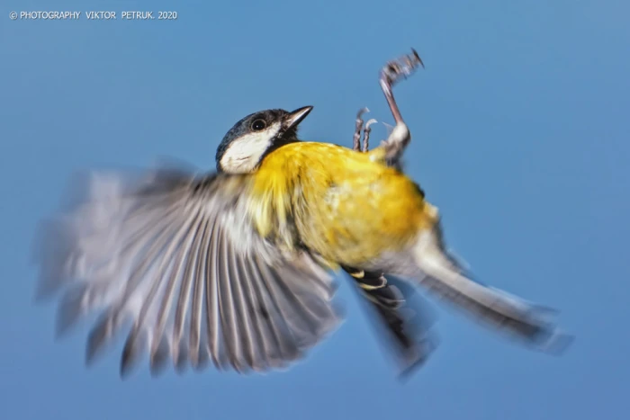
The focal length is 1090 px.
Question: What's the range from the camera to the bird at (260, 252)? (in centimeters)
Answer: 33.2

